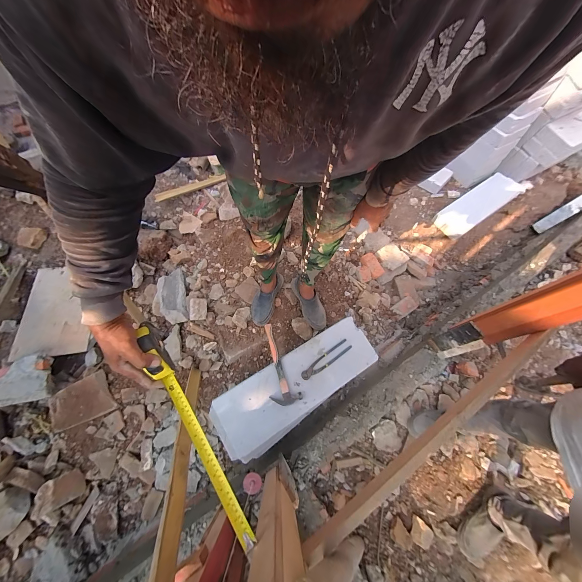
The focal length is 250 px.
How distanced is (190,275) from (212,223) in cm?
36.1

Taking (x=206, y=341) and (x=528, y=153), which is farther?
(x=528, y=153)

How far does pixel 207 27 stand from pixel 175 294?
1.290 metres

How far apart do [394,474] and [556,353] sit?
1372mm

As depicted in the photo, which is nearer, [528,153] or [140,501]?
[140,501]

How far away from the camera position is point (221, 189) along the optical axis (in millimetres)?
1603

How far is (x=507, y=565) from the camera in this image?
94.2 centimetres

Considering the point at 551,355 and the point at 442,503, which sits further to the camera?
the point at 551,355

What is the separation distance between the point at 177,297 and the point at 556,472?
1900 millimetres

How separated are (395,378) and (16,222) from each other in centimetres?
219.8

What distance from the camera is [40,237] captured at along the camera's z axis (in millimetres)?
1352

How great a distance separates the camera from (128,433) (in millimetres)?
1074

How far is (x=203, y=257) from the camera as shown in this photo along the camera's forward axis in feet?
4.563

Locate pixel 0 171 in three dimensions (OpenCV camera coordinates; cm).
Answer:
(-63.3, -26.1, 54.2)

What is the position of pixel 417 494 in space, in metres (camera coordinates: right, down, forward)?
(0.545, 0.881, 1.075)

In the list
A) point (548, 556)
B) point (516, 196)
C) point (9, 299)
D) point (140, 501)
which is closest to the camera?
point (548, 556)

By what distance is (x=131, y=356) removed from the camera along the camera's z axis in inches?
16.61

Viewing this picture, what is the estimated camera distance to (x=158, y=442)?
1.048 metres

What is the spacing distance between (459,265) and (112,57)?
196.5 centimetres

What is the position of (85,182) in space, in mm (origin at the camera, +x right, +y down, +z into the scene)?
(-273, -144, 331)

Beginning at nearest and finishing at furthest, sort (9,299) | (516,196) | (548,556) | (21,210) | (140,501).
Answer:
(548,556) → (140,501) → (9,299) → (21,210) → (516,196)

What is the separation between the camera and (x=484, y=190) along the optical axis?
1.653 metres

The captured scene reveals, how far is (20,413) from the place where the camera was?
1078 millimetres
